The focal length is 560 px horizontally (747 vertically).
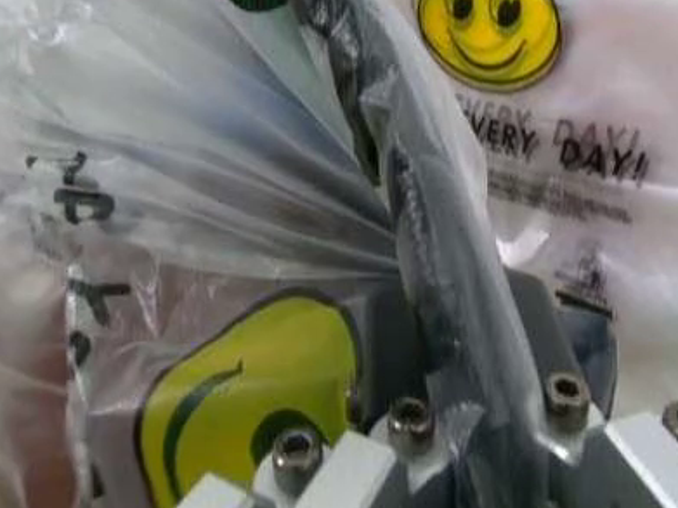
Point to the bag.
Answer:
(420, 241)

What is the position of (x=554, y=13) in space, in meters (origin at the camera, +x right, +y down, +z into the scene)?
(0.130, -0.109, 0.332)

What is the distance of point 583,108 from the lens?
33.5 centimetres

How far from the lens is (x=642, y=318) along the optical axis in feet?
1.127

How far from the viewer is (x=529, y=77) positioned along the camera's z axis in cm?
35.3

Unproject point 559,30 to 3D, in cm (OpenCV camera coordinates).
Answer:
(13.3, -10.1, 33.1)

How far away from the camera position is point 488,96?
1.247ft

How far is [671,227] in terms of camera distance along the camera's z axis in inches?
12.63

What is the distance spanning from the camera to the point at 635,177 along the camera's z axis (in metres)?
0.326

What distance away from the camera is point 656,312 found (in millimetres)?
337

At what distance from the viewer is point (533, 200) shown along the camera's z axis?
377 mm
